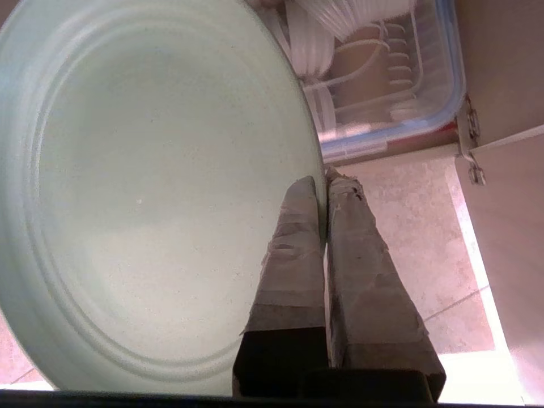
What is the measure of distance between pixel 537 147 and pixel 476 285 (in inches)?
17.19

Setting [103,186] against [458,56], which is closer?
[103,186]

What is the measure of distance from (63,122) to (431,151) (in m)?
0.45

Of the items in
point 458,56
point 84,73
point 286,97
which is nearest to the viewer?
point 286,97

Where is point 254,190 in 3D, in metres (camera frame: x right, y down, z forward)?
(-0.008, -0.006, 0.169)

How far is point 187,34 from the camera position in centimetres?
16.4

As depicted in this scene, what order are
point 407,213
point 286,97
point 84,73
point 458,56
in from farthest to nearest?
point 407,213, point 458,56, point 84,73, point 286,97

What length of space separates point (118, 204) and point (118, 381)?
0.09 m

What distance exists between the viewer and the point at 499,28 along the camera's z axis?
0.851 feet

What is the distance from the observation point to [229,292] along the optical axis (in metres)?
0.18

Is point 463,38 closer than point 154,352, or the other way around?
point 154,352

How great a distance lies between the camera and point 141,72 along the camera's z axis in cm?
18.1

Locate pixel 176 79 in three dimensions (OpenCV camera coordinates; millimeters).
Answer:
(-45, -59, 175)

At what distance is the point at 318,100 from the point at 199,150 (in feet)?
0.84

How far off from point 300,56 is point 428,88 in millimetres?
136

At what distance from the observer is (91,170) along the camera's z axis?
8.01 inches

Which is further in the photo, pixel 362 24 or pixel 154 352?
pixel 362 24

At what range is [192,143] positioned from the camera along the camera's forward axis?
0.590ft

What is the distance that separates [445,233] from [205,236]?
54.3cm

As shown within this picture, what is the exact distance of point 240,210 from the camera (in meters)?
0.17

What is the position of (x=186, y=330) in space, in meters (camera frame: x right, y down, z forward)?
(-0.044, 0.066, 0.191)

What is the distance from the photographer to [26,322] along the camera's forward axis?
0.20m

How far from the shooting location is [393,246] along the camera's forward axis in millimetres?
637
